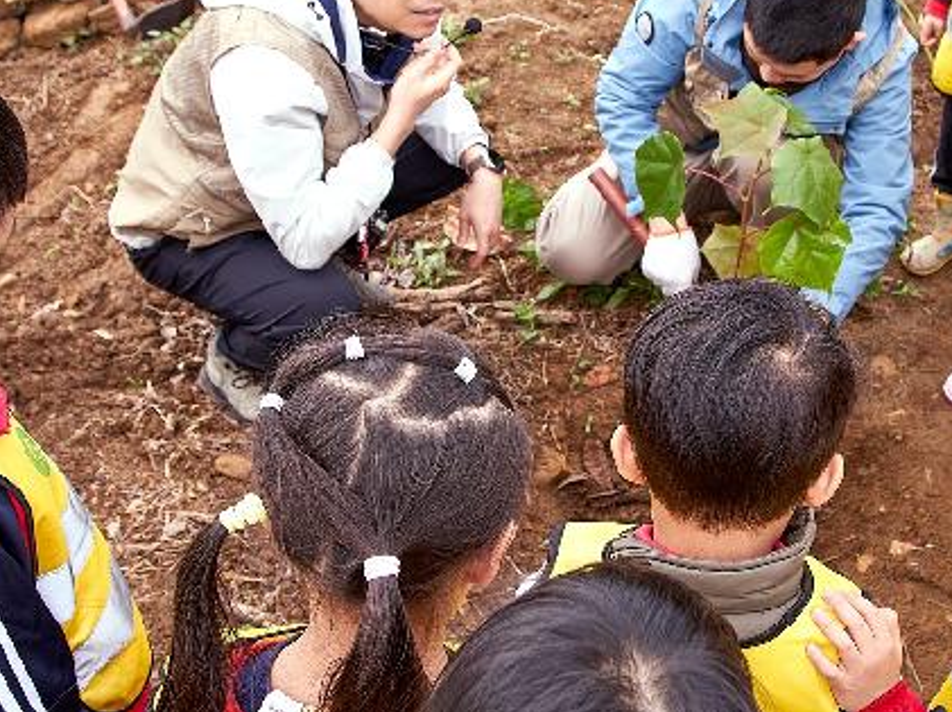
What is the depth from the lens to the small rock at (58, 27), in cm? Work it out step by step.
Opposite edges: (22, 26), (103, 6)
True size across the line of sight ~ 34.0 cm
Apparent size = sqrt((103 - 22)**2 + (26 - 6)**2) = 83 px
Focal length ~ 1240 px
Depth = focal length * true size / apparent size = 1240 * 34.0 / 83 = 508.0 cm
